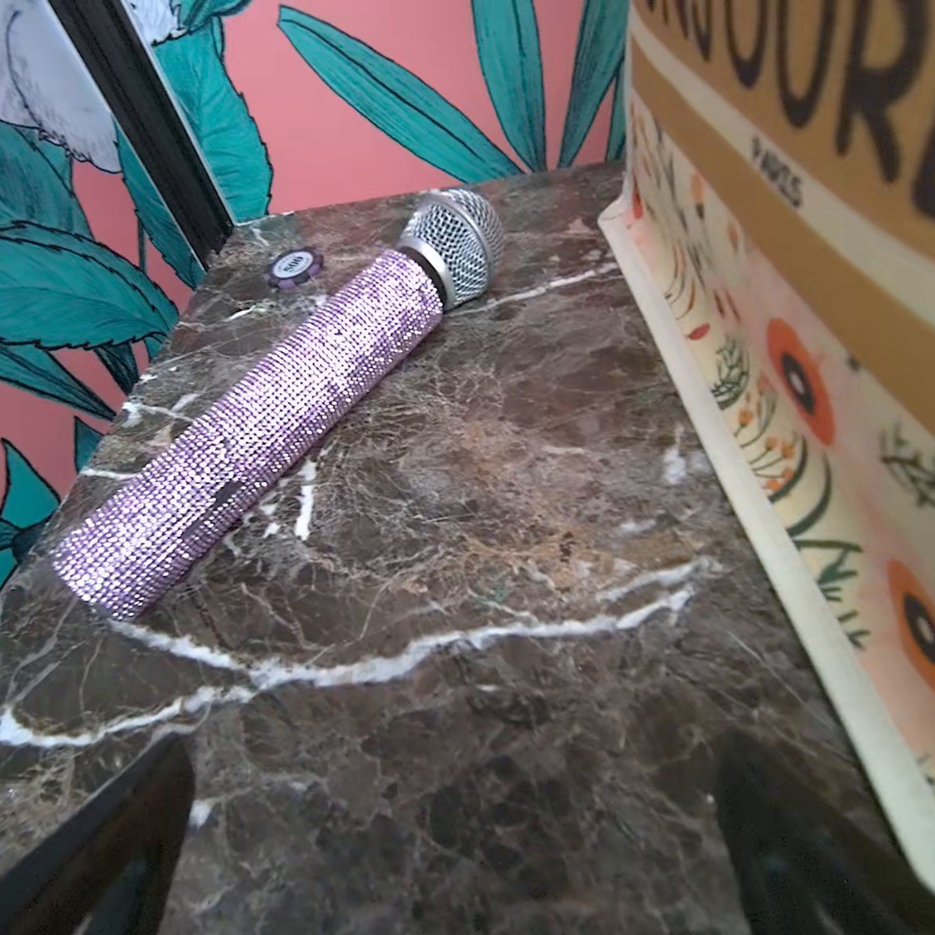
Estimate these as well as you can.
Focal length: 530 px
I'm about to grab the glittery purple microphone. How wide is it?
39 millimetres
How long would the glittery purple microphone be if I held it up to a ruler?
233 millimetres
Which is farther away in this picture, the glittery purple microphone or the poker chip?
the poker chip
